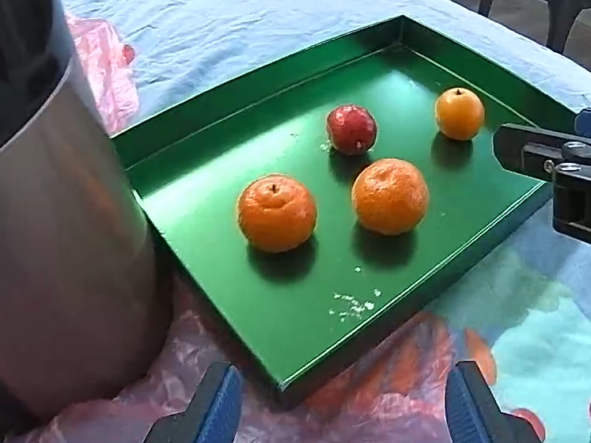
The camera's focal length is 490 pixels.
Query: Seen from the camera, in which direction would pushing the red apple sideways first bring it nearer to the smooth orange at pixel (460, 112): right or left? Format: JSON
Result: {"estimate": "right"}
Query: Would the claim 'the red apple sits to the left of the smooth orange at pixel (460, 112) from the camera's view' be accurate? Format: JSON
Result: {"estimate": "yes"}
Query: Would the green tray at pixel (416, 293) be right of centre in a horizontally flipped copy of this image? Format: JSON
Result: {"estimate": "no"}
